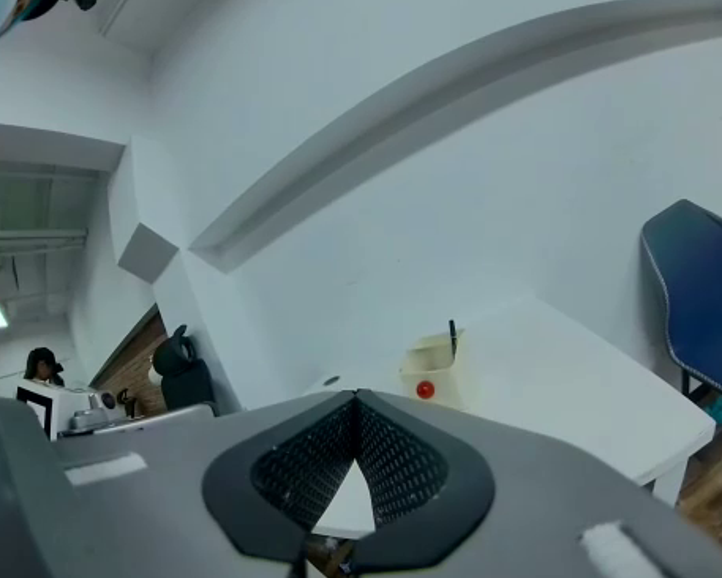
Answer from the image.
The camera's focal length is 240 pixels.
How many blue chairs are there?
There is one blue chair.
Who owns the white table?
Can't tell from the photo.
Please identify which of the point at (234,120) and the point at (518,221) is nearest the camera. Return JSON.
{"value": "point at (518,221)"}
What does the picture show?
A wide-angle, tilted view past a gripper of a white table against a white wall, with a cream container on it, a blue chair to the right and a coffee-machine-like appliance to the left.
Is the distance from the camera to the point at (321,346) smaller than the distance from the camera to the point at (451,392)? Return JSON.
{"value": false}
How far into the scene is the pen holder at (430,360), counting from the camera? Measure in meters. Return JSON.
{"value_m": 0.434}
